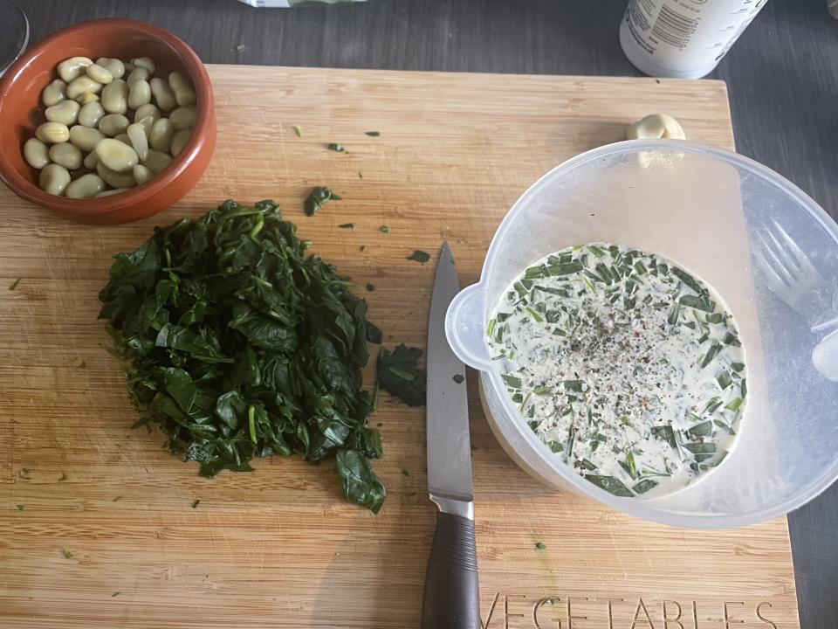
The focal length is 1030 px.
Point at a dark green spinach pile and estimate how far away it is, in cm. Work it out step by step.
Position in the image: (246, 345)
Endpoints: (147, 243), (385, 494)
Size in pixels = √((385 − 147)² + (494 − 243)²) = 346 px
Real size ≈ 15.8 cm
Depth = focal length × real size ÷ size in pixels = 1030 × 15.8 ÷ 346 = 47.0 cm
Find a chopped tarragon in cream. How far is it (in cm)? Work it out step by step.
Position in the image: (622, 367)
Endpoints: (523, 273), (722, 459)
Size in pixels = √((722 − 523)² + (459 − 273)²) = 272 px
Real size ≈ 12.8 cm
Depth = focal length × real size ÷ size in pixels = 1030 × 12.8 ÷ 272 = 48.5 cm
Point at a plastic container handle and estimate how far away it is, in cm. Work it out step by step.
Position in the image: (469, 327)
Endpoints: (465, 287), (472, 366)
Size in pixels = √((472 − 465)² + (366 − 287)²) = 79 px
Real size ≈ 3.3 cm
Depth = focal length × real size ÷ size in pixels = 1030 × 3.3 ÷ 79 = 43.0 cm
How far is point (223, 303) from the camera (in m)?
0.473
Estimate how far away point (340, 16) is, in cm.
58.8
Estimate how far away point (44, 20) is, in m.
0.594
